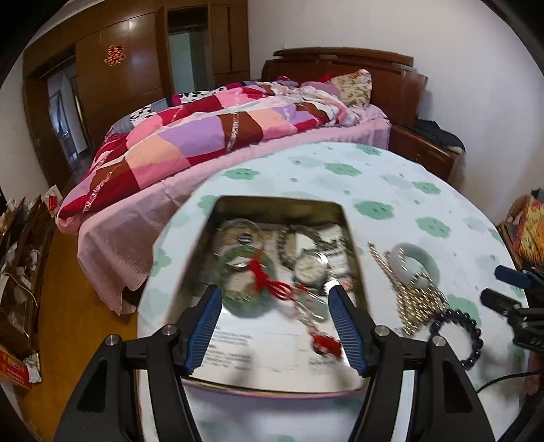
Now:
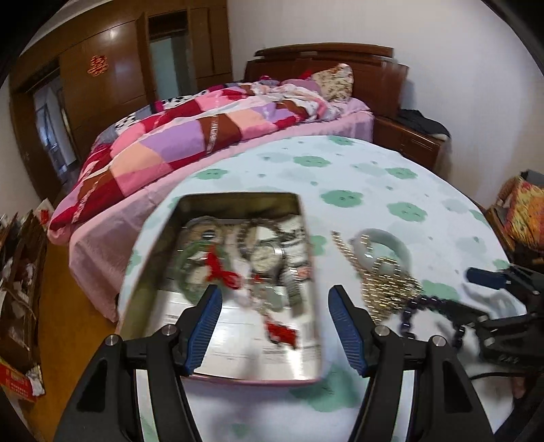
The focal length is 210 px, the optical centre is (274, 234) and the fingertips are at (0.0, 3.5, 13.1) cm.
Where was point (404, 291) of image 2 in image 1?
[434, 304]
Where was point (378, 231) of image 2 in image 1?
[410, 245]
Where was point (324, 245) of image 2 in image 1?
[361, 256]
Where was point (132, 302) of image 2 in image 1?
[173, 312]
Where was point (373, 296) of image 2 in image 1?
[409, 309]
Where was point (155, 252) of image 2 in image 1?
[194, 255]
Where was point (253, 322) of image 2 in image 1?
[298, 333]
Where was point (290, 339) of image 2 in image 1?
[336, 350]
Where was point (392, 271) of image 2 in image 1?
[427, 286]
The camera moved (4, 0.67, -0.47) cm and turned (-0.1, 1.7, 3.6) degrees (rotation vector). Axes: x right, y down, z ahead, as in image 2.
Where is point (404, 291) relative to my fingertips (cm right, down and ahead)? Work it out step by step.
Same point in image 1: (434, 304)
Lens distortion: too large to triangulate
Estimated depth ≈ 17.6 cm
Right of the camera ≈ 13.2 cm
Down from the camera ≈ 5.7 cm
Offset = (right, down, depth) - fingertips = (13.2, 5.7, 17.6) - (0.0, 3.5, 13.1) = (13.2, 2.2, 4.5) cm
Between the fingers? no
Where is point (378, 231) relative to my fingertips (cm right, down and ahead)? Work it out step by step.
Same point in image 1: (410, 245)
Lens distortion: too large to triangulate
Estimated depth ≈ 23.1 cm
Right of the camera ≈ 12.6 cm
Down from the camera ≈ -0.4 cm
Offset = (right, down, depth) - fingertips = (12.6, -0.4, 23.1) - (0.0, 3.5, 13.1) = (12.6, -3.9, 10.0) cm
Between the fingers? no
